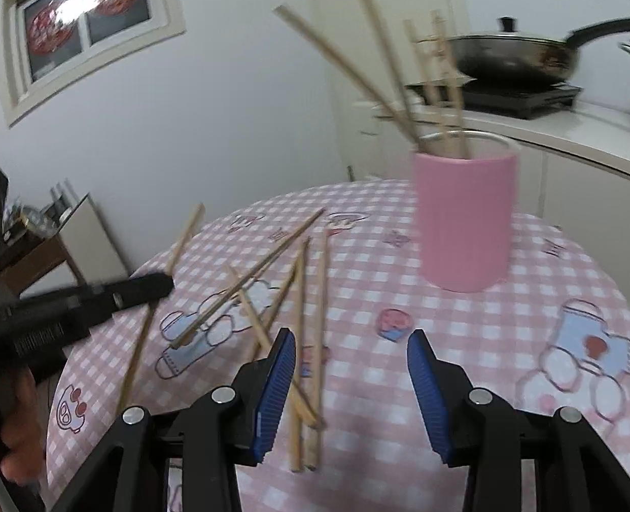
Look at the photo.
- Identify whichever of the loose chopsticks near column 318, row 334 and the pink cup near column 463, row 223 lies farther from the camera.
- the loose chopsticks
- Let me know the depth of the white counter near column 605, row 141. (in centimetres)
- It's roughly 27 centimetres from the lens.
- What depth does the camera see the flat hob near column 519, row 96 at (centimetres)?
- Depth: 37 centimetres.
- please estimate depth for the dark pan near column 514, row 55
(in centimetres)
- About 38 centimetres from the camera.
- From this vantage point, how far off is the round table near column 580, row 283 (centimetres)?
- The depth is 19 centimetres.
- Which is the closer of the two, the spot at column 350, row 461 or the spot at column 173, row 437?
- That would be the spot at column 173, row 437.
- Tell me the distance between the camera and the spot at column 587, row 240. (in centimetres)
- That's 31 centimetres.
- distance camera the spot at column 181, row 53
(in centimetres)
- 119 centimetres from the camera.
